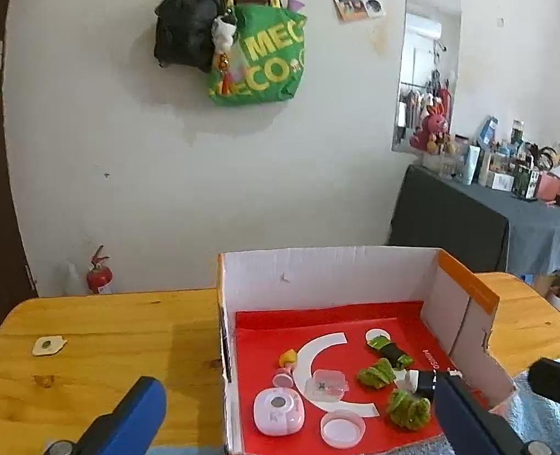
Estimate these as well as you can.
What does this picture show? An open box with a red bottom holding several small items sits on a wooden table in a room, with a gripper's dark fingers at the bottom edge.
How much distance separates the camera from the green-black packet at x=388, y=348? about 37.5 centimeters
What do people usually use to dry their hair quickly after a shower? A hair dryer
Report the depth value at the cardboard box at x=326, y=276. about 41.4 centimeters
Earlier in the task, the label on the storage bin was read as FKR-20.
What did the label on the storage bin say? FKR-20
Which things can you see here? A wooden table, an open box of small items, a green bag, a mirror, a small red fire extinguisher and a dark-covered table with bottles.
